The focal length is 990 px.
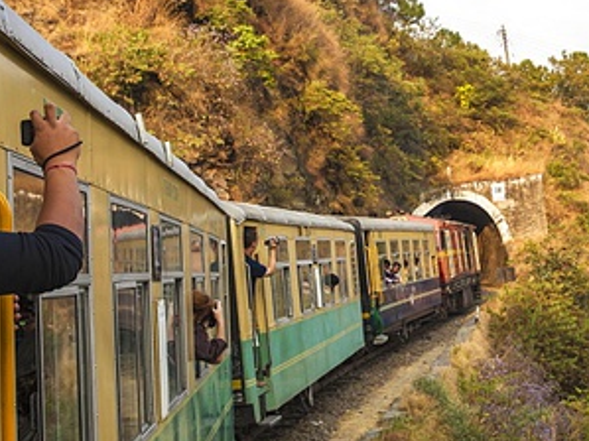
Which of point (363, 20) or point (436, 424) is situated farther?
point (363, 20)

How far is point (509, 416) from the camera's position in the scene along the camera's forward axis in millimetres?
9577

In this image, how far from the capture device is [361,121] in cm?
2771

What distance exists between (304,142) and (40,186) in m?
20.2

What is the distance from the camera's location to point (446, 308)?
82.9 feet

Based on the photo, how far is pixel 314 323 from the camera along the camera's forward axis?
12.9 metres

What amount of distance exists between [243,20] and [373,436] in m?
12.9

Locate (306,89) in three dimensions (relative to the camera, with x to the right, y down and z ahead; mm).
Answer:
(274, -3023, 22796)

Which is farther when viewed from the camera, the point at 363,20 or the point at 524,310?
the point at 363,20

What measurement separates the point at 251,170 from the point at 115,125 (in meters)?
14.6

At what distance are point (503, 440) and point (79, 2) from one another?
43.0ft

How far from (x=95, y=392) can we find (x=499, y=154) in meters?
37.8

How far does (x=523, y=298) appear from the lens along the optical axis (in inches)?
644

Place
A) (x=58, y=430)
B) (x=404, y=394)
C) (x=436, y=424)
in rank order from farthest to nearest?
(x=404, y=394), (x=436, y=424), (x=58, y=430)

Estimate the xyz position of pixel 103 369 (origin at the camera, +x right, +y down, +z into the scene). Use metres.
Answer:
(-0.67, 0.53, 3.71)

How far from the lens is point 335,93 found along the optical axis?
23112 millimetres

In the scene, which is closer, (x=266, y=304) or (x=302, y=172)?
(x=266, y=304)

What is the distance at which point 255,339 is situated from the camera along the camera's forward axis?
10072 millimetres

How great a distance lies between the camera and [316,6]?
27.6 m

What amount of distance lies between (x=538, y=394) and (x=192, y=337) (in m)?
5.74

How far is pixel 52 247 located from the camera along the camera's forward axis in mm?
2112

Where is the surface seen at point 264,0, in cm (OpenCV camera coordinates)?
(-72, -537, 2413)

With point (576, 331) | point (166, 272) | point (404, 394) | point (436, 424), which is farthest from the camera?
point (576, 331)
